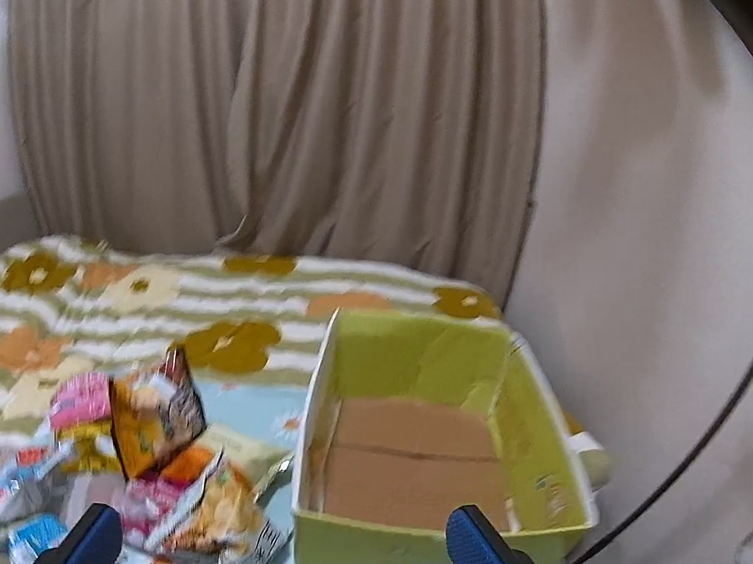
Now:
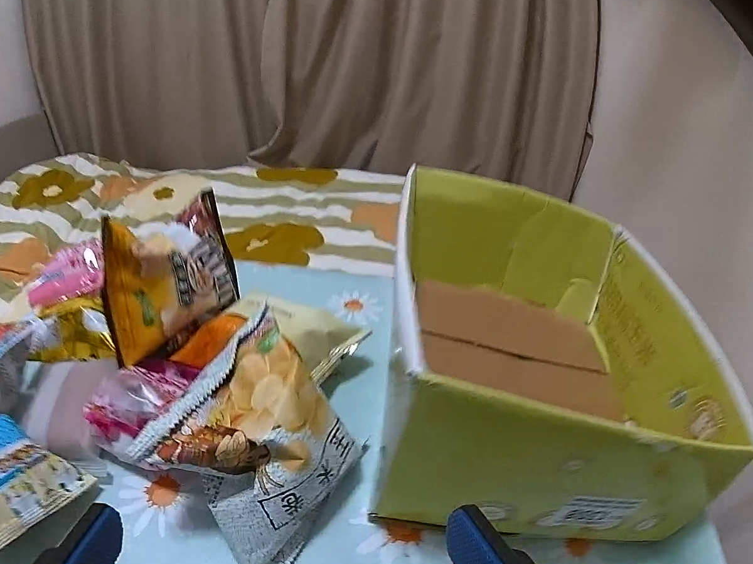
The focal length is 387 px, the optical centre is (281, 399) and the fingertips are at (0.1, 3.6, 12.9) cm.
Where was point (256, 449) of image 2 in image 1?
[217, 544]
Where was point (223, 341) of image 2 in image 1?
[195, 469]
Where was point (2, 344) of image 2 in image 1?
[41, 465]
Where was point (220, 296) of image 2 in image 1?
[193, 432]
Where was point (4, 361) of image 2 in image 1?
[45, 478]
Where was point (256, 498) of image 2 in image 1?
out of view
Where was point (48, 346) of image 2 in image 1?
[69, 460]
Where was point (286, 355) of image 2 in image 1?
[234, 486]
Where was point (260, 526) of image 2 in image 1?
out of view
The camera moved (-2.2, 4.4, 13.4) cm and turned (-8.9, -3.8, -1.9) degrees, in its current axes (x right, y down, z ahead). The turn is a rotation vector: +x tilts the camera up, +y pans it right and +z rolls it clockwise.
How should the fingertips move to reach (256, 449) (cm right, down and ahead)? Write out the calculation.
Match in image 1: (217, 544)
Lens distortion: too large to triangulate
Depth ≈ 17.2 cm
Right of the camera = (x − centre x) × depth / focal length = (256 − 281) × 17.2 / 387 = -1.1 cm
Down from the camera = (y − centre y) × depth / focal length = (449 − 399) × 17.2 / 387 = 2.2 cm
From the fingertips = (right, down, depth) − fingertips = (-1.1, 2.2, 17.2) − (0.1, 3.6, 12.9) = (-1.2, -1.4, 4.3) cm
Between the fingers? no
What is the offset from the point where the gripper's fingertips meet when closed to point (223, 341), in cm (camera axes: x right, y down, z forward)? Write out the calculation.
Match in image 1: (195, 469)
Lens distortion: small
With the camera's turn undone = (195, 469) rotated by (8.9, 3.8, 1.9) degrees = (221, 405)
Parallax in y = 405 − 341 = 64 px
Pixels from centre = 405 − 399 = 6 px
Depth = (focal length × move down − pixels from centre × move ahead) / parallax = (387 × 4.4 − 6 × 13.4) / 64 = (1702.8 − 80.4) / 64 = 1622.4 / 64 = 25.4 cm
Right of the camera ≈ -3.9 cm
Down from the camera ≈ -3.9 cm
From the fingertips = (right, down, depth) − fingertips = (-3.9, -3.9, 25.4) − (0.1, 3.6, 12.9) = (-4.0, -7.5, 12.5) cm
Between the fingers? no
